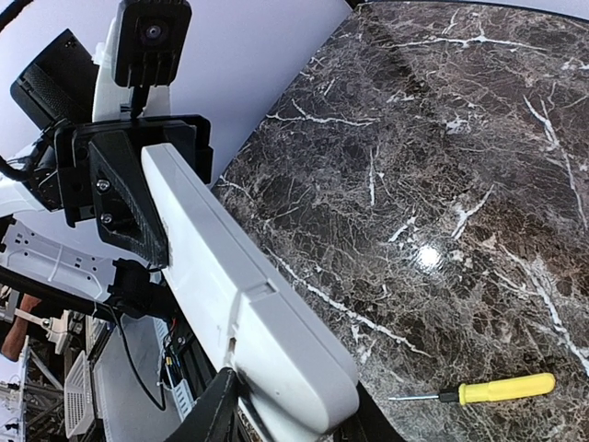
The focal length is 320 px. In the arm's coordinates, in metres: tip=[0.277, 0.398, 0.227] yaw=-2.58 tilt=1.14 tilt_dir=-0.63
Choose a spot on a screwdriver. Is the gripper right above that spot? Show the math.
Screwdriver: at (530, 386)
Spot straight below the gripper: (287, 382)
Error right in the picture ~ 0.077 m
Error up in the picture ~ -0.024 m
Picture right, in the arm's axes = (cos(yaw), sin(yaw)) = (cos(-2.58), sin(-2.58)) = (-0.846, -0.533)
Picture up, in the arm's axes = (-sin(yaw), cos(yaw)) = (0.533, -0.846)
Move = error right * picture right + error up * picture up = 0.077 * (-0.846, -0.533) + (-0.024) * (0.533, -0.846) = (-0.078, -0.021) m
Target = tip + move = (0.277, 0.398) + (-0.078, -0.021) = (0.199, 0.377) m
Distance to move = sqrt((-0.078)**2 + (-0.021)**2) = 0.081 m
Lined up (within 0.02 m)? 0.081 >= 0.02, so no
